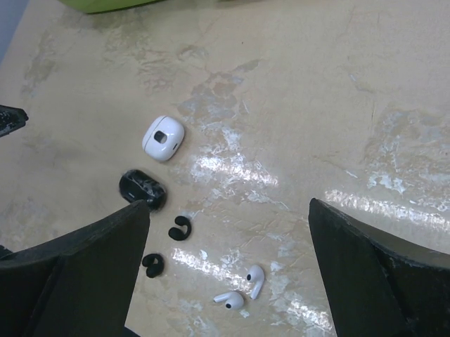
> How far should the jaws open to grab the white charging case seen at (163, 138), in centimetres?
4.3 cm, roughly.
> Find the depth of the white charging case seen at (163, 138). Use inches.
Roughly 12.6 in from the viewpoint.
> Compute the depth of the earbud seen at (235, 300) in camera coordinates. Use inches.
The earbud seen at (235, 300) sits about 10.2 in away.
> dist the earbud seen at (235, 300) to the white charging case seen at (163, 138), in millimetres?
They're about 190 mm apart.
